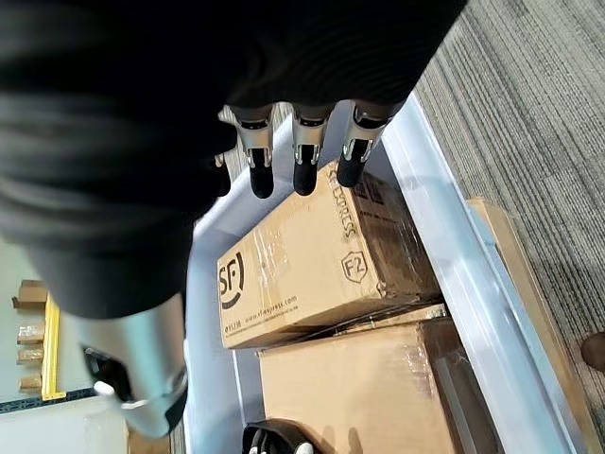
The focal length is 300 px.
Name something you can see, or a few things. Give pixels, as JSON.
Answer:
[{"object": "printed box", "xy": [312, 265]}]

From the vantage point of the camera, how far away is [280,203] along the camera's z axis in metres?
0.327

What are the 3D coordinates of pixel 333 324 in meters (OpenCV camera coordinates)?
(0.048, 0.088, 0.317)

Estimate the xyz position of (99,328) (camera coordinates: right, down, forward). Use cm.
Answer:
(-3.7, 1.7, 5.9)

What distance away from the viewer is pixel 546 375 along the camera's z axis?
0.130m

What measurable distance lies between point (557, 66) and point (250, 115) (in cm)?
60.4

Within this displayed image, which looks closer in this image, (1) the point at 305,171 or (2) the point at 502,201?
(1) the point at 305,171

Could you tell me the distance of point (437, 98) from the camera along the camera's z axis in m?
0.589

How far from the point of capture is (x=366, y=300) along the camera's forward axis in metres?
0.231

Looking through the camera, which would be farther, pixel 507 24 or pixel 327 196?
pixel 507 24

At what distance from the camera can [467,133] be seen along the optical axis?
542 millimetres

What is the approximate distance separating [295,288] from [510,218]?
0.408 m

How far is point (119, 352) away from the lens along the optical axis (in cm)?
6.2

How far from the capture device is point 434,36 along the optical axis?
63mm

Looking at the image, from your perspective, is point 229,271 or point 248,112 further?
point 229,271

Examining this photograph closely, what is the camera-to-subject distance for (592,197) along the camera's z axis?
0.418m

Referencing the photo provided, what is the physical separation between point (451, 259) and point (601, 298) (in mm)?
430

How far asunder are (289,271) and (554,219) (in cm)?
43.0
